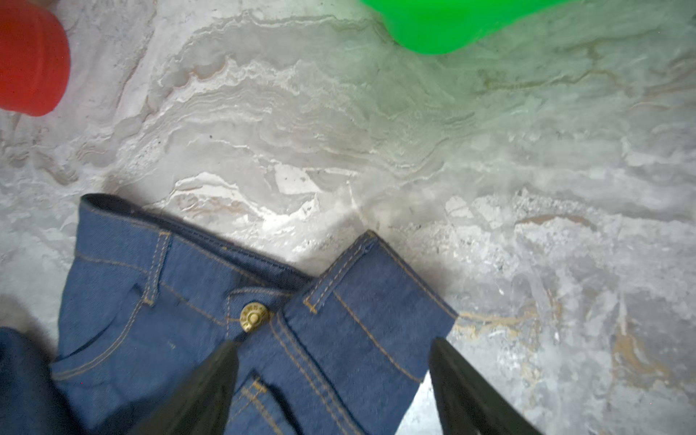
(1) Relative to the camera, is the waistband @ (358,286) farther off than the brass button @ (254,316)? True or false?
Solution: false
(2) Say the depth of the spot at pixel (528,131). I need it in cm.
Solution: approximately 14.1 cm
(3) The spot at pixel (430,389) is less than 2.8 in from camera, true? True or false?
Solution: false
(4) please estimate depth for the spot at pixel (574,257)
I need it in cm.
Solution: approximately 13.9 cm
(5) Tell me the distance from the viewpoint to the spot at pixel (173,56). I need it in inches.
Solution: approximately 7.6 in
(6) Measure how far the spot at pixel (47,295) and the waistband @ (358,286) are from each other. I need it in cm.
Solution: approximately 32.3 cm
